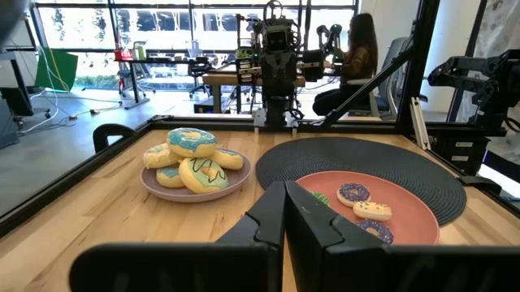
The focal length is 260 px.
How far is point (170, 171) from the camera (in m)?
0.441
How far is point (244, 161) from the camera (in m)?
0.512
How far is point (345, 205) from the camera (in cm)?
39.6
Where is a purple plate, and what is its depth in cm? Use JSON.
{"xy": [177, 195], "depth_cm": 39.5}
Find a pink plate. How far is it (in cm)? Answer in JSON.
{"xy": [412, 224], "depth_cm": 34.9}
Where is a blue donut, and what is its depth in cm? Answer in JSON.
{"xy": [192, 143], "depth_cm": 41.8}
